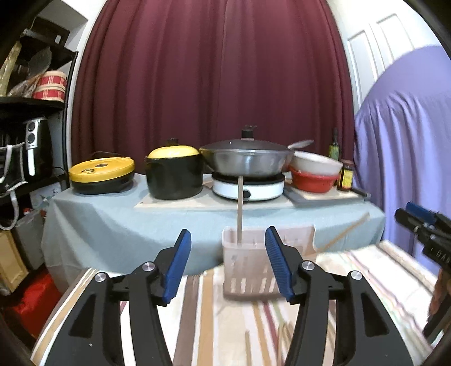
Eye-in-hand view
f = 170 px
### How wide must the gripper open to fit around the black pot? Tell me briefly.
That'd be about 203 mm.

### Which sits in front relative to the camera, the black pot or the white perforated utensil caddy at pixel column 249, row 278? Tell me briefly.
The white perforated utensil caddy is closer to the camera.

